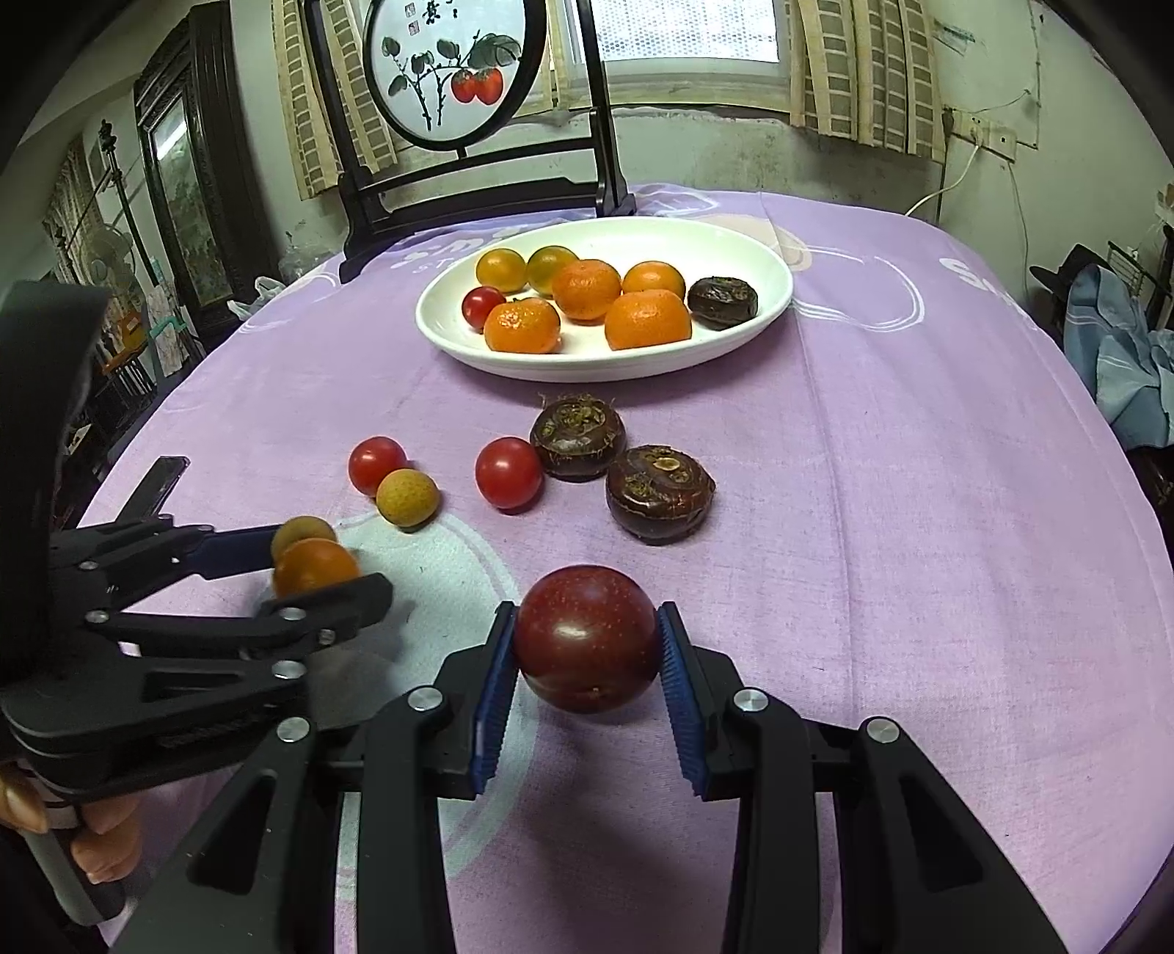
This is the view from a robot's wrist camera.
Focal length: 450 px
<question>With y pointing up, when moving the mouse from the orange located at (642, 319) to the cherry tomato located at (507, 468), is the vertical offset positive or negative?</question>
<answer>negative</answer>
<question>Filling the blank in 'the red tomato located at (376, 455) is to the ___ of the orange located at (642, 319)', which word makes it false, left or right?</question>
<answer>right</answer>
